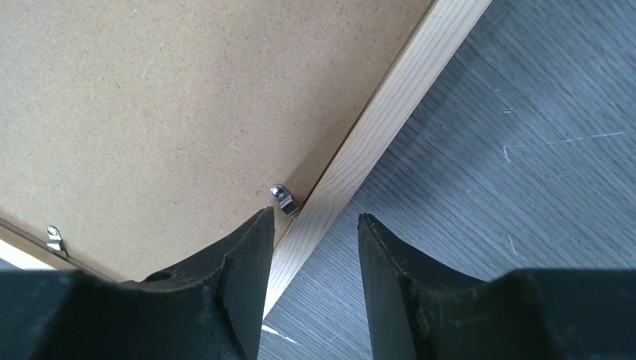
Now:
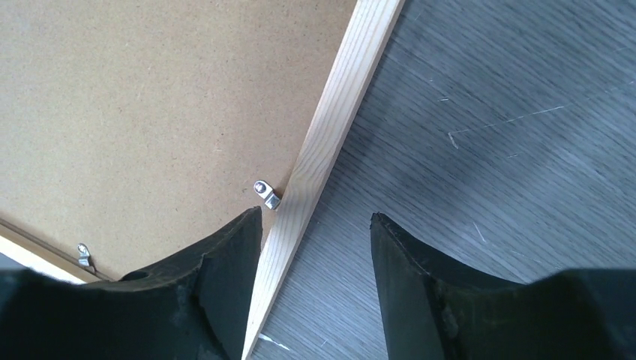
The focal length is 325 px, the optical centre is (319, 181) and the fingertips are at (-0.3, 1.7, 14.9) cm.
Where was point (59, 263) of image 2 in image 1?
[22, 245]
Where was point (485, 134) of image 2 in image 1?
[540, 151]
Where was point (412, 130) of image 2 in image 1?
[466, 139]
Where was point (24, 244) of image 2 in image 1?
out of view
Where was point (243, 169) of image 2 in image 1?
[260, 170]
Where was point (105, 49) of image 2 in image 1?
[105, 10]
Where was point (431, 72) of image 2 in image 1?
[499, 81]
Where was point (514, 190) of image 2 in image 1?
[555, 208]
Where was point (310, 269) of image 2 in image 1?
[331, 268]
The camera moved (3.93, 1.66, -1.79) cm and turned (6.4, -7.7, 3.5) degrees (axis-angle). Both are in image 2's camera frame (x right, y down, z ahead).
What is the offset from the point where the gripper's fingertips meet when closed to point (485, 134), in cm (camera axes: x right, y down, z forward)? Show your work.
Same point in image 1: (540, 151)
Lens distortion: small
With the camera's turn undone = (540, 151) rotated by (-6.4, 7.7, -3.5) degrees = (607, 170)
Shift in x = 607 - 485 = 122 px
Pixels from centre = 607 - 319 = 288 px
Depth = (focal length × move right - pixels from centre × move ahead) / shift = (325 × 3.93 - 288 × (-1.79)) / 122 = (1277.25 - (-515.52)) / 122 = 1792.77 / 122 = 14.7 cm
Right of the camera = (x - centre x) × depth / focal length = (485 - 319) × 14.7 / 325 = 7.5 cm
Down from the camera = (y - centre y) × depth / focal length = (134 - 181) × 14.7 / 325 = -2.1 cm
Offset = (right, down, depth) - fingertips = (7.5, -2.1, 14.7) - (-0.3, 1.7, 14.9) = (7.8, -3.8, -0.2) cm
Would the fingertips close on that exact spot? no
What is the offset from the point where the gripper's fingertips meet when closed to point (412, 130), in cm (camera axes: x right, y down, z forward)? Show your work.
Same point in image 1: (466, 139)
Lens distortion: small
With the camera's turn undone = (466, 139) rotated by (-6.4, 7.7, -3.5) degrees = (519, 163)
Shift in x = 519 - 412 = 107 px
Pixels from centre = 519 - 319 = 200 px
Depth = (focal length × move right - pixels from centre × move ahead) / shift = (325 × 3.93 - 200 × (-1.79)) / 107 = (1277.25 - (-358)) / 107 = 1635.25 / 107 = 15.3 cm
Right of the camera = (x - centre x) × depth / focal length = (412 - 319) × 15.3 / 325 = 4.4 cm
Down from the camera = (y - centre y) × depth / focal length = (130 - 181) × 15.3 / 325 = -2.4 cm
Offset = (right, down, depth) - fingertips = (4.4, -2.4, 15.3) - (-0.3, 1.7, 14.9) = (4.7, -4.1, 0.4) cm
Would the fingertips close on that exact spot? no
